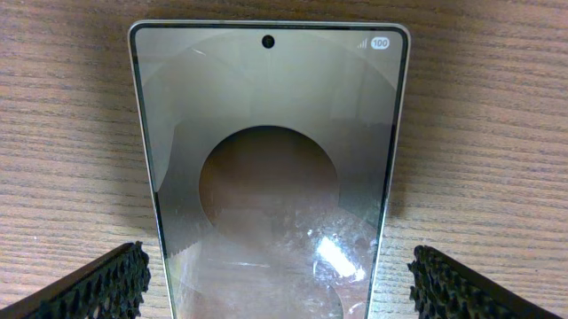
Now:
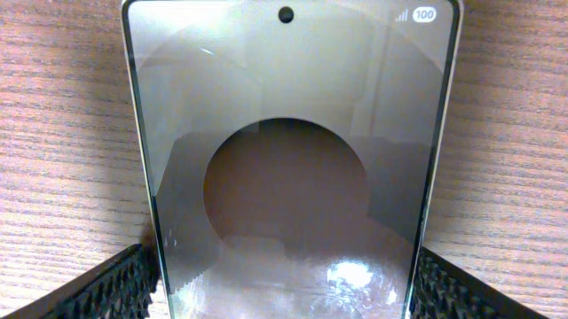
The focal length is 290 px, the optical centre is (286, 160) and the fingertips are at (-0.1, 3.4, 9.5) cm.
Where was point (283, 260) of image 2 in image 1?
[268, 245]
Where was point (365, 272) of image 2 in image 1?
[337, 254]
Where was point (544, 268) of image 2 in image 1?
[487, 249]
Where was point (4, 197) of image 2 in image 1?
[19, 193]
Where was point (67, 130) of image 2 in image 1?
[77, 135]
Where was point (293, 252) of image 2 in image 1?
[276, 238]
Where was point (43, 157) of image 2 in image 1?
[55, 158]
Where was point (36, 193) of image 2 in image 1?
[49, 190]
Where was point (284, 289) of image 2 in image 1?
[269, 269]
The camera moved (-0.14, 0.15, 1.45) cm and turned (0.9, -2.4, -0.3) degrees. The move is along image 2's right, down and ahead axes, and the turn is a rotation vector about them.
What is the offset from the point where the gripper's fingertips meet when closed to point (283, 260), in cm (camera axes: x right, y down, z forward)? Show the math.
Same point in image 1: (268, 245)
Lens distortion: small
Without the rotation = (268, 245) rotated by (-0.9, 2.4, 0.3) degrees = (280, 250)
Parallax in y = 250 - 260 = -10 px
Pixels from centre = 250 - 160 = 90 px
Depth = (focal length * move down - pixels from centre * move ahead) / parallax = (290 * 0.15 - 90 * 1.45) / (-10) = (43.5 - 130.5) / (-10) = -87 / (-10) = 8.7 cm
Right of the camera = (x - centre x) * depth / focal length = (283 - 286) * 8.7 / 290 = -0.1 cm
Down from the camera = (y - centre y) * depth / focal length = (260 - 160) * 8.7 / 290 = 3.0 cm
Offset = (right, down, depth) - fingertips = (-0.1, 3.0, 8.7) - (-0.1, 3.4, 9.5) = (0.0, -0.4, -0.8) cm
Between the fingers? yes
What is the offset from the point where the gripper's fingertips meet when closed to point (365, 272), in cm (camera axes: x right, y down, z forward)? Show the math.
Same point in image 1: (337, 254)
Lens distortion: small
Without the rotation = (337, 254) rotated by (-0.9, 2.4, 0.3) degrees = (349, 260)
Parallax in x = 349 - 365 = -16 px
Pixels from centre = 349 - 286 = 63 px
Depth = (focal length * move right - pixels from centre * move ahead) / parallax = (290 * (-0.14) - 63 * 1.45) / (-16) = (-40.6 - 91.35) / (-16) = -131.95 / (-16) = 8.2 cm
Right of the camera = (x - centre x) * depth / focal length = (365 - 286) * 8.2 / 290 = 2.2 cm
Down from the camera = (y - centre y) * depth / focal length = (272 - 160) * 8.2 / 290 = 3.2 cm
Offset = (right, down, depth) - fingertips = (2.2, 3.2, 8.2) - (-0.1, 3.4, 9.5) = (2.3, -0.2, -1.3) cm
Between the fingers? maybe
